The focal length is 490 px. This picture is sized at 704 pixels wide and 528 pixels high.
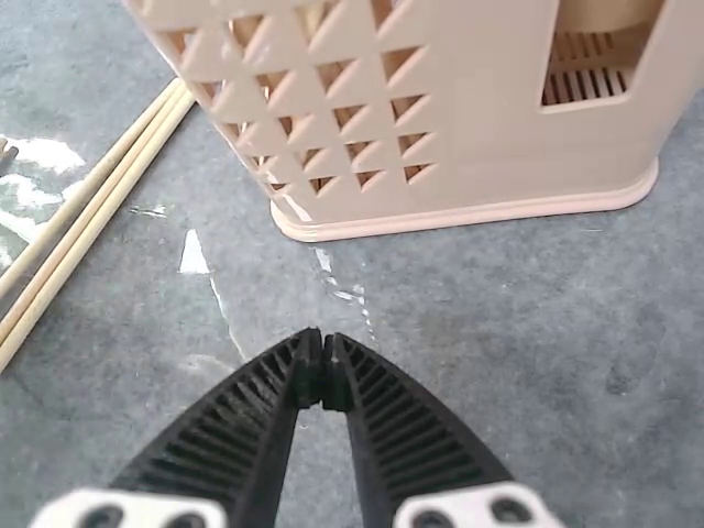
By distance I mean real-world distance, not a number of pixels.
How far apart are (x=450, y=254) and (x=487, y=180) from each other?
3.2 cm

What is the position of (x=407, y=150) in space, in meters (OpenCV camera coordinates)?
(0.013, -0.034, 0.147)

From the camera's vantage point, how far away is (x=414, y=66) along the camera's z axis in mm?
118

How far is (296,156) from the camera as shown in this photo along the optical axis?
149 mm

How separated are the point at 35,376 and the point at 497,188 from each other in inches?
7.53

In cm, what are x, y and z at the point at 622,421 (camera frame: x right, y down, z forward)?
(7.9, 4.8, 15.1)

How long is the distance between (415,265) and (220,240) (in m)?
0.083

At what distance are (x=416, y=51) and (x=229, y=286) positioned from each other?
0.120 metres

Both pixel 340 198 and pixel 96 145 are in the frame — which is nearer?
pixel 340 198

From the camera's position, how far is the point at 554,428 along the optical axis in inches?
6.07

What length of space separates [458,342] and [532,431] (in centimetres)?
3.6

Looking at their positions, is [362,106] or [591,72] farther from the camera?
[591,72]

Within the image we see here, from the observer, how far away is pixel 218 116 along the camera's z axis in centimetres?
13.2

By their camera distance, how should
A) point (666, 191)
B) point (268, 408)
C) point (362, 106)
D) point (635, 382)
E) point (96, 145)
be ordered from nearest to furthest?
point (268, 408)
point (362, 106)
point (635, 382)
point (666, 191)
point (96, 145)

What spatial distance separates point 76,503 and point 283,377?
4.9 cm

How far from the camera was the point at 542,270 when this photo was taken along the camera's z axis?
0.176 m

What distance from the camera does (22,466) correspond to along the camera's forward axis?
0.598 feet

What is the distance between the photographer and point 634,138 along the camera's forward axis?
147 millimetres

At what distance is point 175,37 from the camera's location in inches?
4.39

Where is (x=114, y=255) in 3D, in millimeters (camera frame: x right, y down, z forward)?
(-106, -4, 214)

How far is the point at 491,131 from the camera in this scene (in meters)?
0.141

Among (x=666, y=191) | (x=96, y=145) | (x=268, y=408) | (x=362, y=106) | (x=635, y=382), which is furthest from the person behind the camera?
(x=96, y=145)
